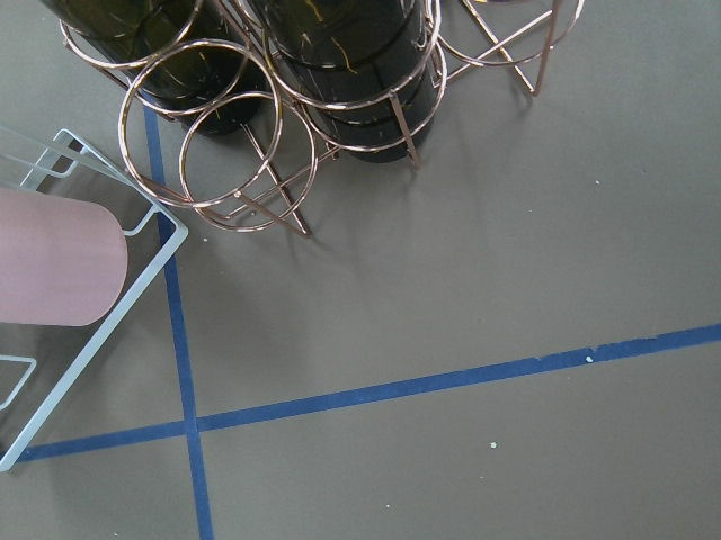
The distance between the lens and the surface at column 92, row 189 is 15.6 inches.
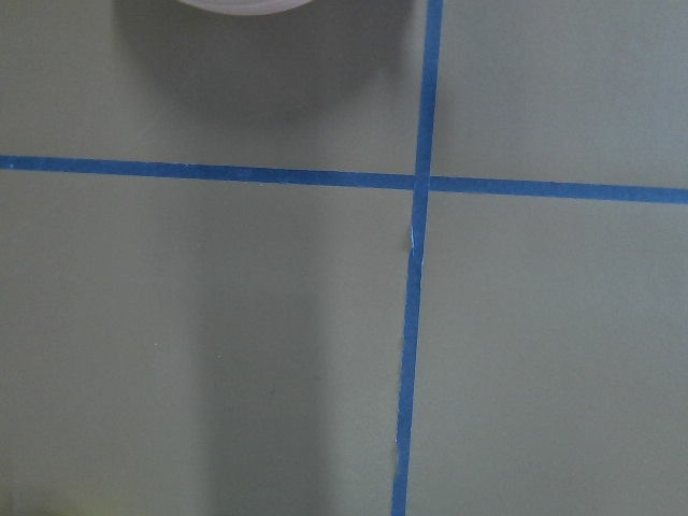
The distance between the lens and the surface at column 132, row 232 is 13.7 inches.
